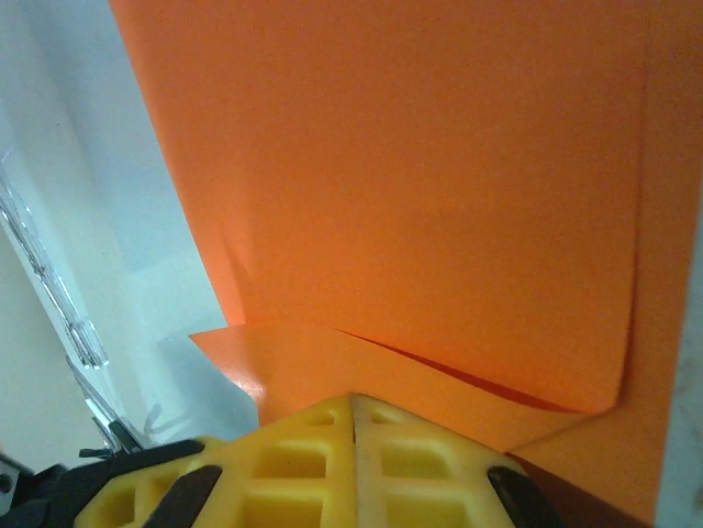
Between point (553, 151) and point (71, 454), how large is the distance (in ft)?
2.624

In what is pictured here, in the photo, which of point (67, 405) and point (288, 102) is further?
point (67, 405)

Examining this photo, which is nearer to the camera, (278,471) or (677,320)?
(677,320)

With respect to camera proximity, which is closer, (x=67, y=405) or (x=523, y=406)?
(x=523, y=406)

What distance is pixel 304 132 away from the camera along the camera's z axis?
2.82 inches

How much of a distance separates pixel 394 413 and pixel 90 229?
0.187m

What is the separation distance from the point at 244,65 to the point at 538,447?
3.06 inches

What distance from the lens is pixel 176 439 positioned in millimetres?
266

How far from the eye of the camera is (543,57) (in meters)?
0.044

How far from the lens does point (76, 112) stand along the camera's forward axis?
0.152m

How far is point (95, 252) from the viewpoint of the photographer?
0.721 ft

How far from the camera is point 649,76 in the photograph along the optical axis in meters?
0.039

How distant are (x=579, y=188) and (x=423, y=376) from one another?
4.1cm

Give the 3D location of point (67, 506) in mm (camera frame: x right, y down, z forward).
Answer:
(-75, 65, 114)

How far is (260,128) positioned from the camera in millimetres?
79

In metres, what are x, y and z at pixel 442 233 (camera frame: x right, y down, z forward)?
(0.013, -0.004, 0.061)

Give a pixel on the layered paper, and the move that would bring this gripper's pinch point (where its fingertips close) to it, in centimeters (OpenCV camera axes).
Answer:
(417, 198), offset (0.8, -4.3, -3.3)

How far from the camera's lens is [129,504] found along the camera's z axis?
120 millimetres
